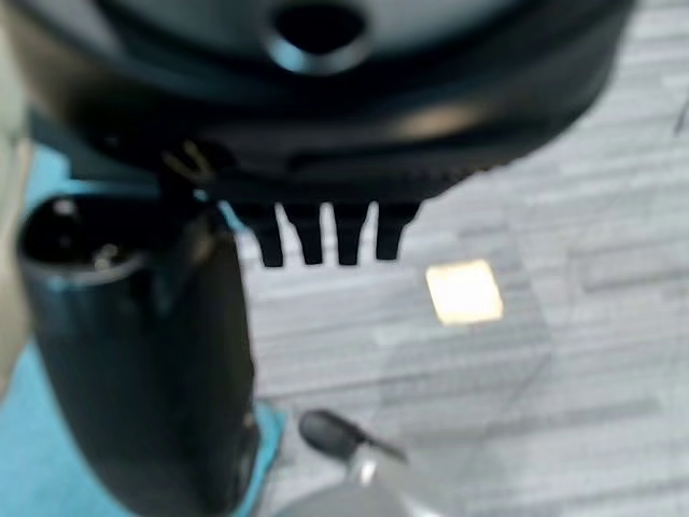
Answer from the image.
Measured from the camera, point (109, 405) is 2.7 inches away.
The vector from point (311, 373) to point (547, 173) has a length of 25.3 inches.
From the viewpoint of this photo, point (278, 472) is 22.3 inches away.
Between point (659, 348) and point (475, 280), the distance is 12.7 inches.
